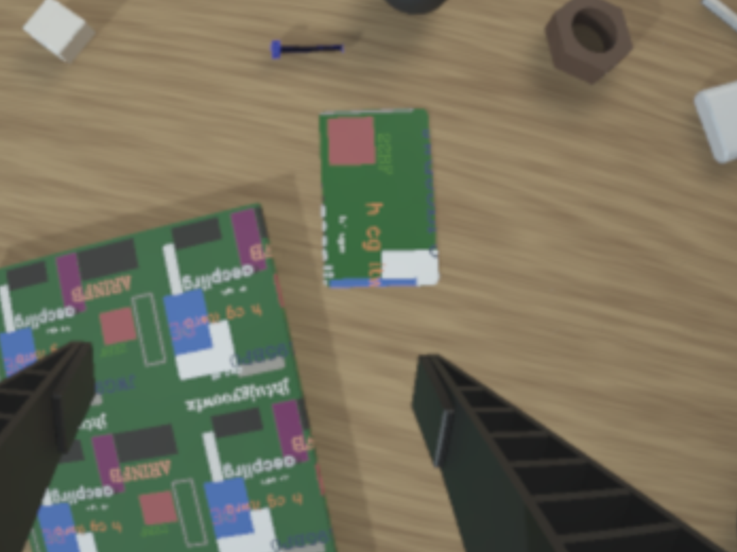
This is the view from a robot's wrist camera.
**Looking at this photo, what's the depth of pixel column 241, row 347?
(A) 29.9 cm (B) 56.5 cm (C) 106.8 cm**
A

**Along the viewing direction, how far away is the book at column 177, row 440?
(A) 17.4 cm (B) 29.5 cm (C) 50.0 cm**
B

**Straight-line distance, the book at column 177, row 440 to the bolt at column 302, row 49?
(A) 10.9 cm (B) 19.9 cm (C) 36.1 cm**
B

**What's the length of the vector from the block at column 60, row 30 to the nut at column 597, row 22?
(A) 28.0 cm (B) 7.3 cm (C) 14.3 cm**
A

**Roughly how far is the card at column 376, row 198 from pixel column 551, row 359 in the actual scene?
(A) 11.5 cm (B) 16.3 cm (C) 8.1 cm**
A

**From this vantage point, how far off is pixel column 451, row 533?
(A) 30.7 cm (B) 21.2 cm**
A

